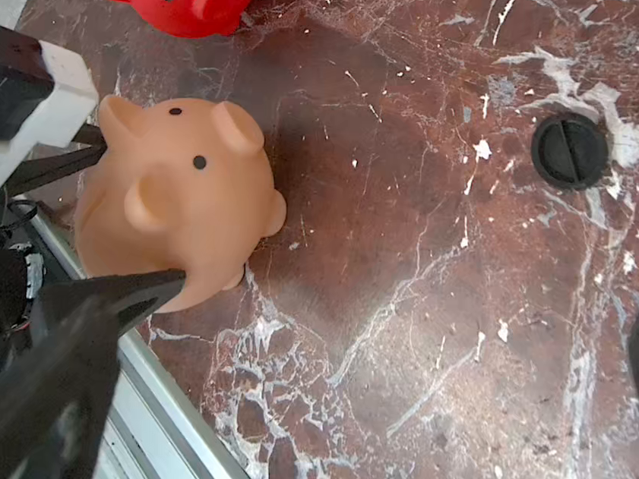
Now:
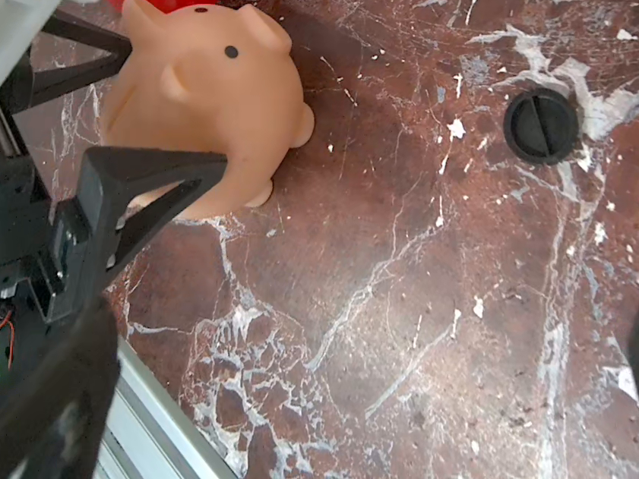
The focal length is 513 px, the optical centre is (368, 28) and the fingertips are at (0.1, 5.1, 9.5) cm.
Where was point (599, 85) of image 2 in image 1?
[629, 111]
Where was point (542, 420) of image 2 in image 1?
[567, 449]
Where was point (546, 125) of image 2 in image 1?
[574, 150]
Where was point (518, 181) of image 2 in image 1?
[545, 205]
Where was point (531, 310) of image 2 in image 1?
[557, 337]
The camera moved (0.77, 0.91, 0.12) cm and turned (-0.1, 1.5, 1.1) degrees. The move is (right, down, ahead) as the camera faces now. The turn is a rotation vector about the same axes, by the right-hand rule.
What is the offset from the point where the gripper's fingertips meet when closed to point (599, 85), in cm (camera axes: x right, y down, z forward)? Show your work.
Same point in image 1: (629, 111)
Lens distortion: small
Without the rotation = (629, 111) rotated by (0.1, -1.5, -1.1) degrees = (614, 104)
Disparity in y = 104 - 85 = 19 px
Pixels from centre = 104 - 28 = 76 px
Depth = (focal length * move down - pixels from centre * move ahead) / disparity = (513 * 0.91 - 76 * 0.12) / 19 = (466.83 - 9.12) / 19 = 457.71 / 19 = 24.1 cm
Right of the camera: about 10.8 cm
Down from the camera: about 2.5 cm
From the fingertips = (right, down, depth) - fingertips = (10.8, 2.5, 24.1) - (0.1, 5.1, 9.5) = (10.7, -2.6, 14.6) cm
Is that point where the fingertips would close? no
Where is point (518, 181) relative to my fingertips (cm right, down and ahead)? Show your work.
Same point in image 1: (545, 205)
Lens distortion: small
Without the rotation = (545, 205) rotated by (0.1, -1.5, -1.1) degrees = (533, 199)
Disparity in y = 199 - 181 = 18 px
Pixels from centre = 199 - 28 = 171 px
Depth = (focal length * move down - pixels from centre * move ahead) / disparity = (513 * 0.91 - 171 * 0.12) / 18 = (466.83 - 20.52) / 18 = 446.31 / 18 = 24.8 cm
Right of the camera: about 7.2 cm
Down from the camera: about 6.9 cm
From the fingertips = (right, down, depth) - fingertips = (7.2, 6.9, 24.8) - (0.1, 5.1, 9.5) = (7.1, 1.8, 15.3) cm
Is that point where the fingertips would close? no
